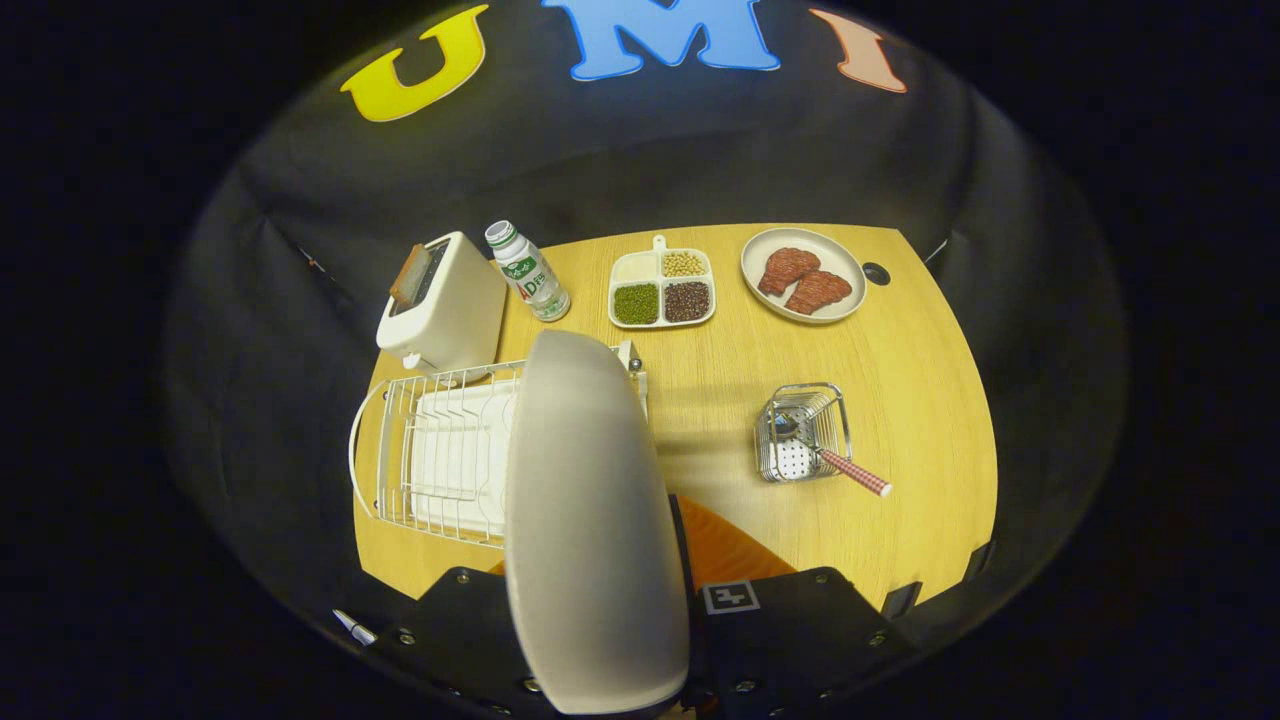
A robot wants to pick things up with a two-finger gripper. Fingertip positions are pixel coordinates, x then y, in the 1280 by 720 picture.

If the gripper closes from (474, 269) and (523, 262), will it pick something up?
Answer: No

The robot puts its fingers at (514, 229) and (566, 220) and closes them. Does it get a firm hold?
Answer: No

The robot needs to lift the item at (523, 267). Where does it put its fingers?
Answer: [[494, 263], [520, 227]]

